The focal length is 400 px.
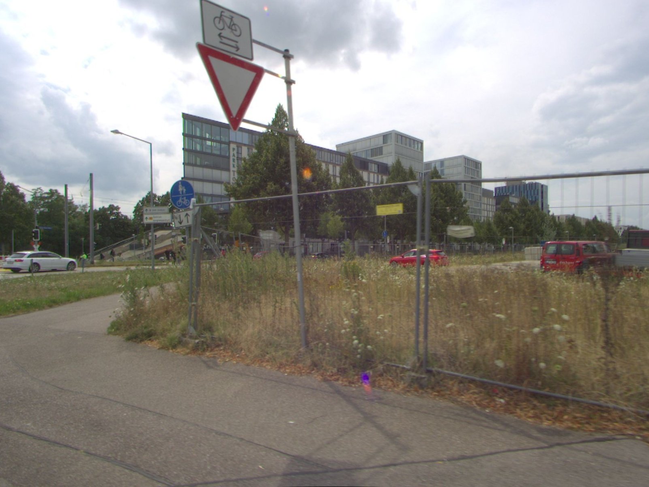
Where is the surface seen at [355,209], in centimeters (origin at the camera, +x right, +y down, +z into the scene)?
(345, -367, 4481)

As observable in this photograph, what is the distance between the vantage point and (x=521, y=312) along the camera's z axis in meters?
3.71

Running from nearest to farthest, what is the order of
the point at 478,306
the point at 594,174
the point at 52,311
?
the point at 594,174 → the point at 478,306 → the point at 52,311

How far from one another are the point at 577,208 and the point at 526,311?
0.96 metres

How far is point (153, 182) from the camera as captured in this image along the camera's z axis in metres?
31.3

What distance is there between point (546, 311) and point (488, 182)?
1.29m

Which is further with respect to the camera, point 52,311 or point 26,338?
point 52,311

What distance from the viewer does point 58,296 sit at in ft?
39.9

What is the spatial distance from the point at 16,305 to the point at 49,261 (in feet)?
73.8

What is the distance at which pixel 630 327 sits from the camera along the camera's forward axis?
3.49 m

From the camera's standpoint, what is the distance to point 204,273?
25.1ft

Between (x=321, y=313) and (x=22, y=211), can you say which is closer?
(x=321, y=313)

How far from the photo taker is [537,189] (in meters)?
3.39

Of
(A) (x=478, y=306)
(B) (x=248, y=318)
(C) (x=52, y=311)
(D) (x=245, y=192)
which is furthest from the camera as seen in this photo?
(D) (x=245, y=192)

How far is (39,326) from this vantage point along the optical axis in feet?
26.1

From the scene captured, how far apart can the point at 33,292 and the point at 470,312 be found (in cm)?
1472

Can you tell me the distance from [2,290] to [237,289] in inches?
455

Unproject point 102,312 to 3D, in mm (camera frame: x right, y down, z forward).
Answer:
(-5267, 1585, 9526)

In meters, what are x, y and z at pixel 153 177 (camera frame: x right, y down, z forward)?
(-13.32, -4.93, 31.31)

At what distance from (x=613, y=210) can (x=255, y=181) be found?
33.5 metres

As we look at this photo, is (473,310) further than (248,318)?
No

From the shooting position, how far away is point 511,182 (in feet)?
11.1

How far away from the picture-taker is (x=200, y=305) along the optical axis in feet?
20.0
